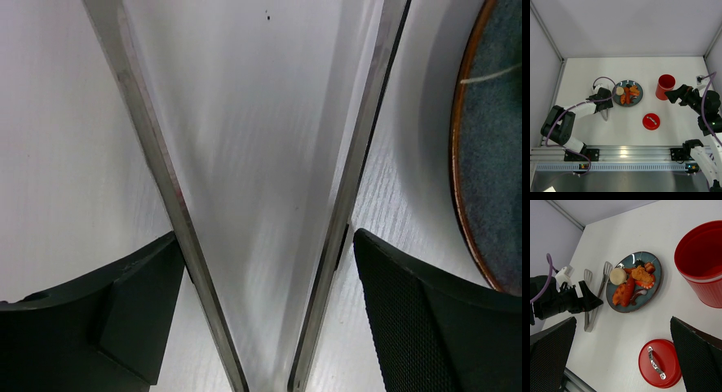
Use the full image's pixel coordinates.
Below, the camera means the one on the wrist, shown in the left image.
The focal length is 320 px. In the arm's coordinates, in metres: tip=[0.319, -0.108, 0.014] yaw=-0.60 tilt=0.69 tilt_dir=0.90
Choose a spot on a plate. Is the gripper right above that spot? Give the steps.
Plate: at (469, 163)
Spot straight below the gripper: (266, 236)
Offset right in the picture ~ 0.078 m
Offset up in the picture ~ 0.035 m
Picture right, in the arm's axes = (cos(yaw), sin(yaw)) = (cos(-0.60), sin(-0.60)) = (0.825, -0.565)
Picture up, in the arm's axes = (-sin(yaw), cos(yaw)) = (0.565, 0.825)
Move = offset right * picture right + offset up * picture up = 0.078 * (0.825, -0.565) + 0.035 * (0.565, 0.825) = (0.084, -0.015) m
Target = tip + move = (0.319, -0.108) + (0.084, -0.015) = (0.403, -0.123) m
Length of the move = sqrt(0.084**2 + (-0.015)**2) = 0.085 m
Lined up (within 0.02 m)? 0.085 >= 0.02, so no
